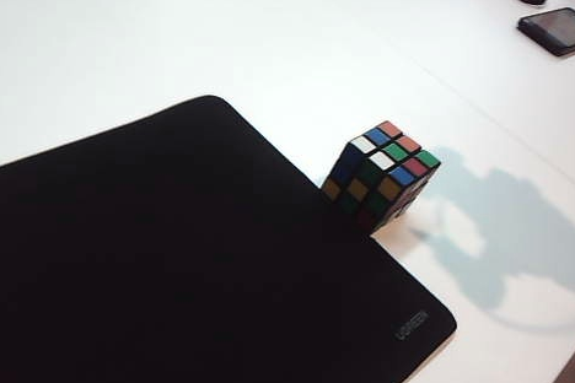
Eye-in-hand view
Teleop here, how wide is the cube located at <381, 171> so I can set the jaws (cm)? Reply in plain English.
The real width of the cube located at <381, 171> is roughly 6.9 cm.
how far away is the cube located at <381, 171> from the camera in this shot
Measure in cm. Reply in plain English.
The distance from the camera to the cube located at <381, 171> is 41.6 cm.
